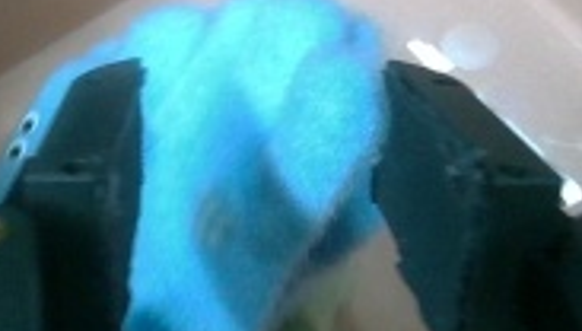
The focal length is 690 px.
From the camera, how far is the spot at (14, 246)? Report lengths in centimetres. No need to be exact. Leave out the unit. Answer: 6
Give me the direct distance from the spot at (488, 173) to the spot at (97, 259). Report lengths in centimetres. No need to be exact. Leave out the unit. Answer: 4
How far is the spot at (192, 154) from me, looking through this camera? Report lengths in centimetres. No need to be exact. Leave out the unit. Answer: 10
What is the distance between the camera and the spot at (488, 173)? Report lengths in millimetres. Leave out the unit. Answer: 74
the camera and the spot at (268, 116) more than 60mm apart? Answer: Yes
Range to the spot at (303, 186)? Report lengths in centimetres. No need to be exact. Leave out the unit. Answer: 10
